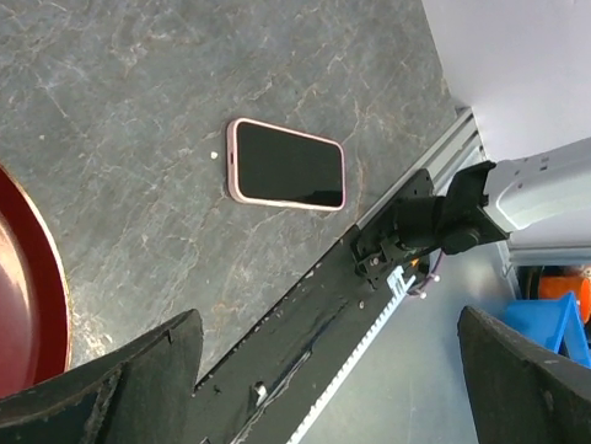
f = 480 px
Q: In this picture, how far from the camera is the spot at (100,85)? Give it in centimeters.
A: Approximately 36.6 cm.
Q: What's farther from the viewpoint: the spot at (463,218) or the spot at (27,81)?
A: the spot at (463,218)
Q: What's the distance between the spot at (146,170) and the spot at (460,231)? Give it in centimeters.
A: About 32.2 cm.
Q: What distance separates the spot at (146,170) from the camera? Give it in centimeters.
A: It's roughly 38.6 cm from the lens.
